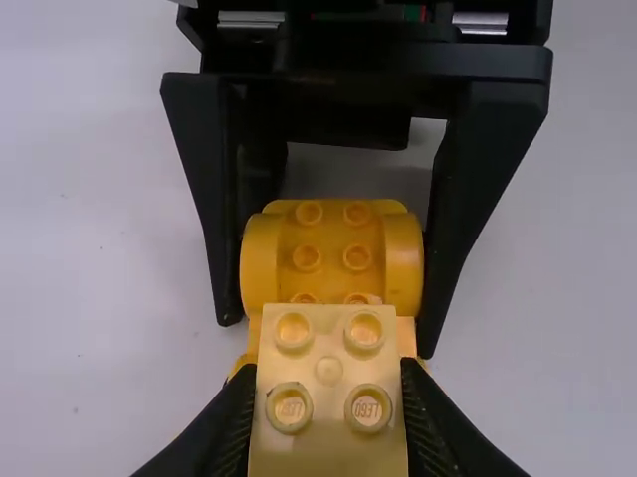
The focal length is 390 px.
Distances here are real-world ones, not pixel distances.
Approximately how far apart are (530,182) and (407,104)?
83 millimetres

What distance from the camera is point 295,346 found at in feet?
0.290

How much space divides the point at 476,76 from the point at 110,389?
14.8 cm

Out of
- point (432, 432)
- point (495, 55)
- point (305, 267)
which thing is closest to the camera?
point (432, 432)

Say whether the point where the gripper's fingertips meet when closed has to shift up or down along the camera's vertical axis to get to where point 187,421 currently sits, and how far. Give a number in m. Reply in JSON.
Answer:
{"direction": "down", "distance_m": 0.025}

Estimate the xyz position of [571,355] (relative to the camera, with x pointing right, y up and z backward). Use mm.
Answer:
(86, -40, -135)

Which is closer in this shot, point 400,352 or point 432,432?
point 432,432

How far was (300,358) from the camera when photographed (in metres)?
0.090

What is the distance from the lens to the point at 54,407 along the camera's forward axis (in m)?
0.130

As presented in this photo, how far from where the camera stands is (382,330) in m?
0.092

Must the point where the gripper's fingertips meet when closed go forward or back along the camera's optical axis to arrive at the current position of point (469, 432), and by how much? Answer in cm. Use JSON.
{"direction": "back", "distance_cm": 3.4}

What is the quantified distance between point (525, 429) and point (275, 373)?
3.55 inches

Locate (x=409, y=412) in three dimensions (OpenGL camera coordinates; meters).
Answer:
(0.016, -0.034, -0.077)

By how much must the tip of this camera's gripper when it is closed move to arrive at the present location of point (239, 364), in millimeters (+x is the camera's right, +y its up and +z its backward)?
(-24, 1, -10)

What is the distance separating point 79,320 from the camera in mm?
143

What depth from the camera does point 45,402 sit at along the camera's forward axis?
0.429 feet

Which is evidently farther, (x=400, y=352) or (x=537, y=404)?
(x=537, y=404)

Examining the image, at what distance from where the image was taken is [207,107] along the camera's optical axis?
10.5cm

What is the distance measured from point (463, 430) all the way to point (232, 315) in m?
0.091

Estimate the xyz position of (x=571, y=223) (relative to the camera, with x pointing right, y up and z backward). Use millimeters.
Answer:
(100, 8, -157)

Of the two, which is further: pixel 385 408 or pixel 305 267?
pixel 305 267

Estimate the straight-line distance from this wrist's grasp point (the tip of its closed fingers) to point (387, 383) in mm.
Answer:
16

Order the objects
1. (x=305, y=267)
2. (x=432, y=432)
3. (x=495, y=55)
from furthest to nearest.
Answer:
(x=305, y=267), (x=495, y=55), (x=432, y=432)

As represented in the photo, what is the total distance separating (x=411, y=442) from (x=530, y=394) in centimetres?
7.4

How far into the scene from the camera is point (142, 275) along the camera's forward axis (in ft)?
0.494

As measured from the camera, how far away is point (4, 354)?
0.138 metres
